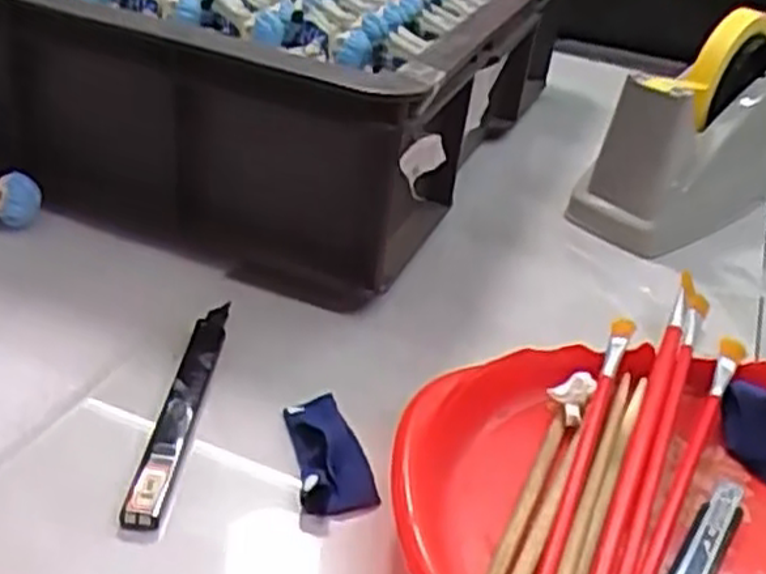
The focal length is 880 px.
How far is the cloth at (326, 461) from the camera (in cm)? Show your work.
Edges: (313, 398), (345, 513)
Real size parallel to the image plane ~ 5.0 cm
Size in the image = sqrt((345 - 313)**2 + (513 - 398)**2) = 119 px
Depth = focal length * real size / size in the image = 880 * 5.0 / 119 = 37.0 cm
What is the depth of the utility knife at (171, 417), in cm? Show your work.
Edges: (218, 307), (135, 531)
Real size parallel to the image plane ~ 10.4 cm
Size in the image = sqrt((218 - 135)**2 + (531 - 307)**2) = 239 px
Depth = focal length * real size / size in the image = 880 * 10.4 / 239 = 38.3 cm
